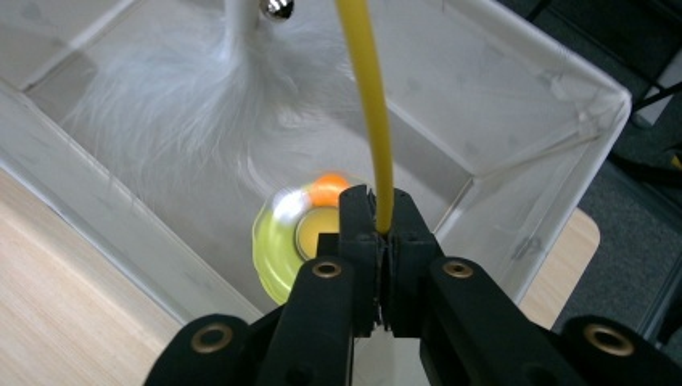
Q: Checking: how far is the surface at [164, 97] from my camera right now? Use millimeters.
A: About 397 mm.
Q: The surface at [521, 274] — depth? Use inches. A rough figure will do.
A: I'd say 8 in.
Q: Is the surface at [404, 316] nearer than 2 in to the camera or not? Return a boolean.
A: false
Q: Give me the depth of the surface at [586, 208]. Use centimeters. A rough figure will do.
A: 107 cm.
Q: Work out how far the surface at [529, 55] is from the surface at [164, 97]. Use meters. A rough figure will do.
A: The distance is about 0.37 m.
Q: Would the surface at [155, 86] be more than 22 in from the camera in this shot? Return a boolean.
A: false
